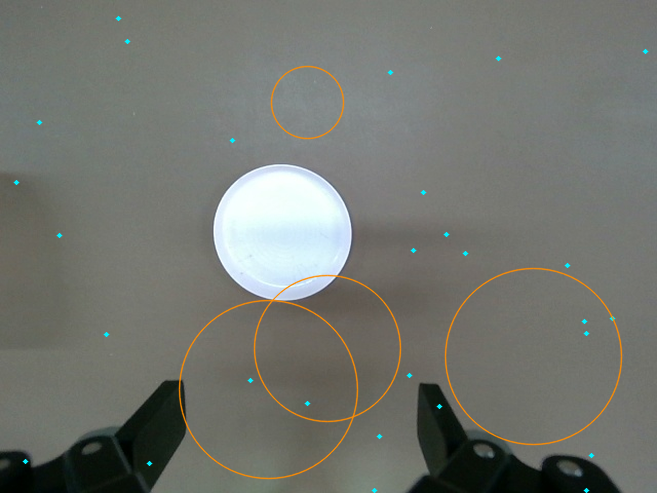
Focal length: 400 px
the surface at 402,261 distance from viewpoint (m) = 0.554
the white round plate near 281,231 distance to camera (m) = 0.544
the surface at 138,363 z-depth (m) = 0.589
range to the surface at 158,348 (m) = 0.584
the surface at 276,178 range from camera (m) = 0.525
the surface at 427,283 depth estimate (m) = 0.560
